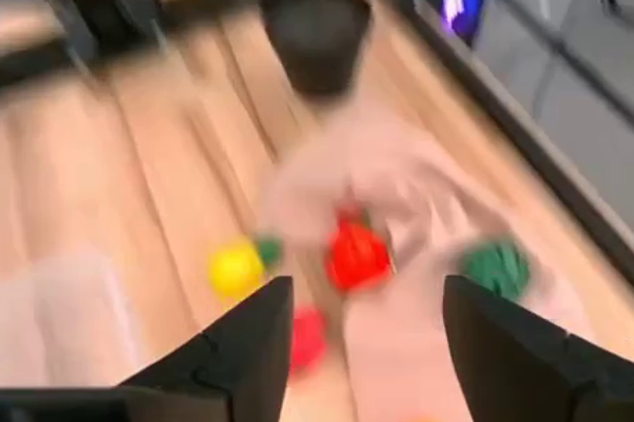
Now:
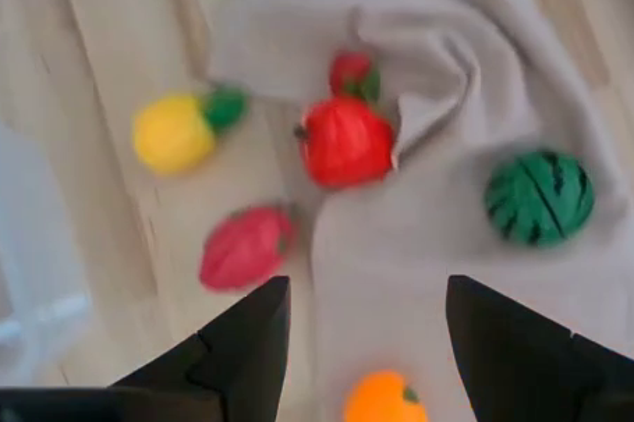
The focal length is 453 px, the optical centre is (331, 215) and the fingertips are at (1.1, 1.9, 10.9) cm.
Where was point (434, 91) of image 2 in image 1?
[407, 216]
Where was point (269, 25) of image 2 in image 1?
[294, 194]
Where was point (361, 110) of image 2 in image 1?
[363, 232]
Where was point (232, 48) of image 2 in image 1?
[270, 212]
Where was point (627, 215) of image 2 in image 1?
[556, 278]
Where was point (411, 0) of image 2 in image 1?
[382, 165]
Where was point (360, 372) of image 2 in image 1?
out of view
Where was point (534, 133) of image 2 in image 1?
[478, 238]
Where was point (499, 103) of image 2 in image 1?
[451, 221]
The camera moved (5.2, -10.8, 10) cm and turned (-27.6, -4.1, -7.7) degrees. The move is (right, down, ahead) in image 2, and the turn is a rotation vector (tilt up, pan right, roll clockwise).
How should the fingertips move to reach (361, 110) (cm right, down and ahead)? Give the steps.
Match in image 1: (363, 232)
Lens distortion: small
With the camera's turn undone = (363, 232) rotated by (27.6, 4.1, 7.7) degrees = (415, 7)
Parallax in y = 7 - 110 = -103 px
Pixels from centre = 7 - 215 = -208 px
Depth = (focal length · move down - pixels from centre · move ahead) / parallax = (453 · (-10.8) - (-208) · 10) / (-103) = (-4892.4 - (-2080)) / (-103) = -2812.4 / (-103) = 27.3 cm
Right of the camera = (x - centre x) · depth / focal length = (361 - 331) · 27.3 / 453 = 1.8 cm
Down from the camera = (y - centre y) · depth / focal length = (110 - 215) · 27.3 / 453 = -6.3 cm
Offset = (right, down, depth) - fingertips = (1.8, -6.3, 27.3) - (1.1, 1.9, 10.9) = (0.7, -8.2, 16.4) cm
Between the fingers? no
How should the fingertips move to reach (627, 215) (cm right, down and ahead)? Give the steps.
Match in image 1: (556, 278)
Lens distortion: small
With the camera's turn undone = (556, 278) rotated by (27.6, 4.1, 7.7) degrees = (611, 87)
Parallax in y = 87 - 215 = -128 px
Pixels from centre = 87 - 215 = -128 px
Depth = (focal length · move down - pixels from centre · move ahead) / parallax = (453 · (-10.8) - (-128) · 10) / (-128) = (-4892.4 - (-1280)) / (-128) = -3612.4 / (-128) = 28.2 cm
Right of the camera ≈ 18.6 cm
Down from the camera ≈ -0.1 cm
Offset = (right, down, depth) - fingertips = (18.6, -0.1, 28.2) - (1.1, 1.9, 10.9) = (17.5, -2.0, 17.3) cm
Between the fingers? no
